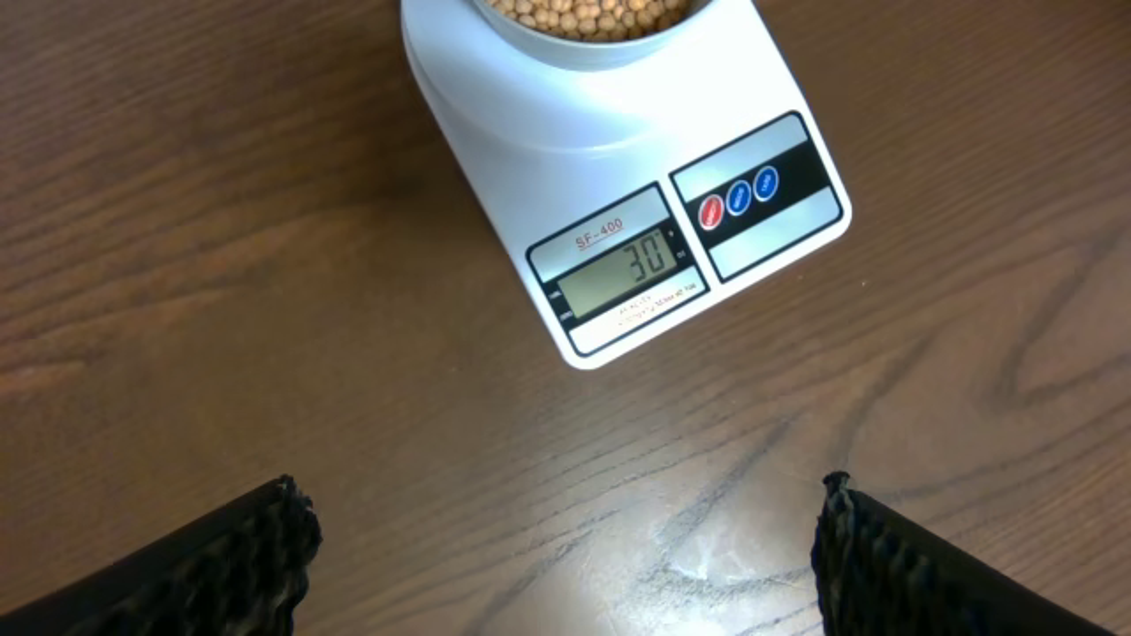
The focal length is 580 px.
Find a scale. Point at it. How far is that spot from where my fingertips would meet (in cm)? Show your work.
Where the fingertips would meet: at (564, 522), depth: about 9.5 cm
Scale: at (649, 168), depth: about 25.4 cm
Ahead = object depth - fingertip depth = 25.4 - 9.5 = 15.9 cm
Right of the fingertips: about 3.6 cm
Down from the fingertips: about -10.1 cm
Total distance = sqrt(ahead^2 + right^2 + down^2) = sqrt(15.9^2 + 3.6^2 + (-10.1)^2) = 19.2 cm
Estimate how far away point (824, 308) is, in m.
0.279
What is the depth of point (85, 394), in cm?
26.2
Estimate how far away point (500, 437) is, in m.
0.270
